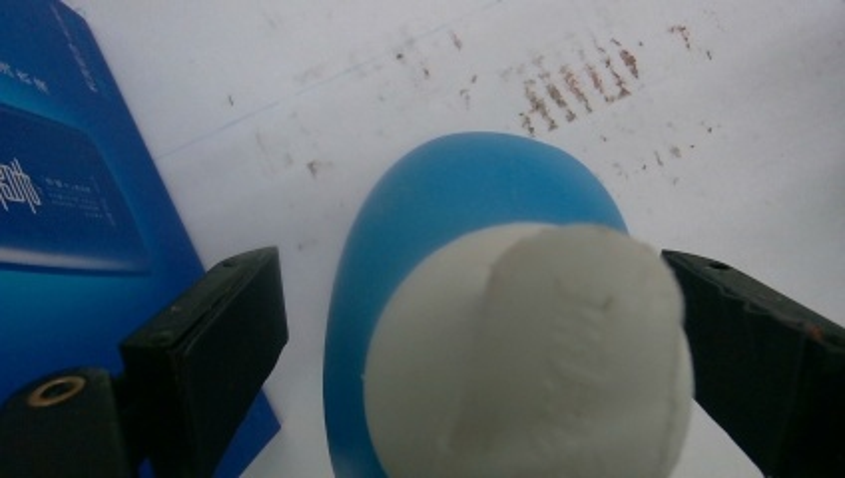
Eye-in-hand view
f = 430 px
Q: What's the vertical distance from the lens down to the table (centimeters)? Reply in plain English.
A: It's 23.1 cm up.
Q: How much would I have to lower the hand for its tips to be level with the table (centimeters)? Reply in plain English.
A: The drop is 11.7 cm.
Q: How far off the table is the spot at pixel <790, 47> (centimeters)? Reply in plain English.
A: It's 0.0 cm up.
